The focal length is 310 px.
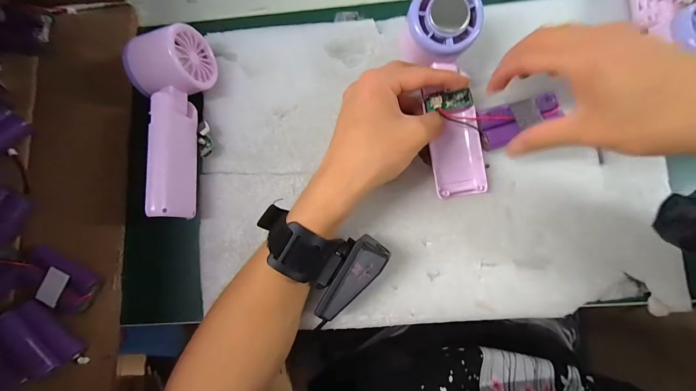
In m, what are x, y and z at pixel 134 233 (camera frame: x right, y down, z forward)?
(-0.206, 0.037, 0.301)

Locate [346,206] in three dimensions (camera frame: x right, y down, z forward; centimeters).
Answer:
(-0.1, 0.8, 21.6)

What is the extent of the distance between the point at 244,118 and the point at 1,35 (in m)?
0.274

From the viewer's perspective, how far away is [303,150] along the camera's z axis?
0.948 feet

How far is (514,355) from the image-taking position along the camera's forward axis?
31.1cm

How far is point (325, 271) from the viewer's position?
0.773 feet

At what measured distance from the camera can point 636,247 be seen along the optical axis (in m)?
0.262

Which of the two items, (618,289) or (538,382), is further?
(538,382)

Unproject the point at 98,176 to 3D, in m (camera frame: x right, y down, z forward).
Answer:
(-0.265, -0.021, 0.332)

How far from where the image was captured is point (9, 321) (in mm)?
265

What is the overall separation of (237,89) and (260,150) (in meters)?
0.064

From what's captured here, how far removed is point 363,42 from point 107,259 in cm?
31.9

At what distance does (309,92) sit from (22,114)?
0.964 feet

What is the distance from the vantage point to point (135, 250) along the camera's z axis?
0.303 metres

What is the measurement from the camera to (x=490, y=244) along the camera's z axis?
0.267m

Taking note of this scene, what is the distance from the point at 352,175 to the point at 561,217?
0.624 feet

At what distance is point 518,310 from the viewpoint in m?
0.258

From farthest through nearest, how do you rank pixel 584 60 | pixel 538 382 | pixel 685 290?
pixel 538 382
pixel 685 290
pixel 584 60

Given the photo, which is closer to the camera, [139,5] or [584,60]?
[584,60]

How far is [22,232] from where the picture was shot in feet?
0.998

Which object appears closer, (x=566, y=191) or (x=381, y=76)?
(x=381, y=76)

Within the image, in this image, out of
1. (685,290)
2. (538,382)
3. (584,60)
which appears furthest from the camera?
(538,382)

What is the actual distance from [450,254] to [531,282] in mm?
68
